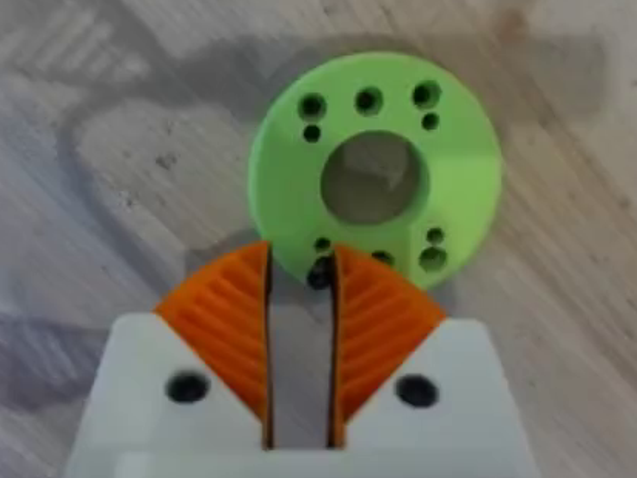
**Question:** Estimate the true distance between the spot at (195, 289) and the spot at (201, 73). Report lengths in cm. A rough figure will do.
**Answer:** That's roughly 8cm.

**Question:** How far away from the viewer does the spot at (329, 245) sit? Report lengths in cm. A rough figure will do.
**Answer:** 22cm or so.

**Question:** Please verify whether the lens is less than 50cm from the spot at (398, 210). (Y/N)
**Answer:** Y.

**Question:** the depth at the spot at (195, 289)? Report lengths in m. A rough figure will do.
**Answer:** About 0.17m.

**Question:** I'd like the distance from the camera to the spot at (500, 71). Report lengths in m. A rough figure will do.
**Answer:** I'd say 0.21m.

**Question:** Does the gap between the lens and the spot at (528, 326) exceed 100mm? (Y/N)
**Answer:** Y.

